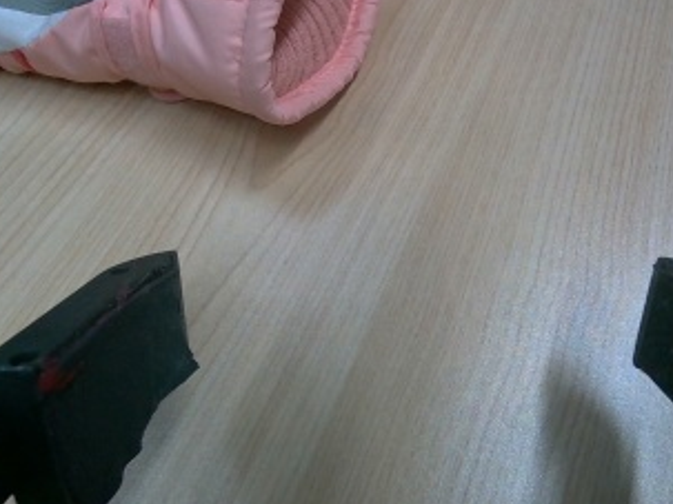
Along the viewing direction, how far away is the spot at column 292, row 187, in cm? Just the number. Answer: 14.2
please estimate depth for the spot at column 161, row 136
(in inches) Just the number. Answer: 6.3
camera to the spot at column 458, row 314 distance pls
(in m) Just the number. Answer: 0.116
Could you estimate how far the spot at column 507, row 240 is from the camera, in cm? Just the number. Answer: 12.5
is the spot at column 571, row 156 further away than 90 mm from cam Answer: Yes.
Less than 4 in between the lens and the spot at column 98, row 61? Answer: No.
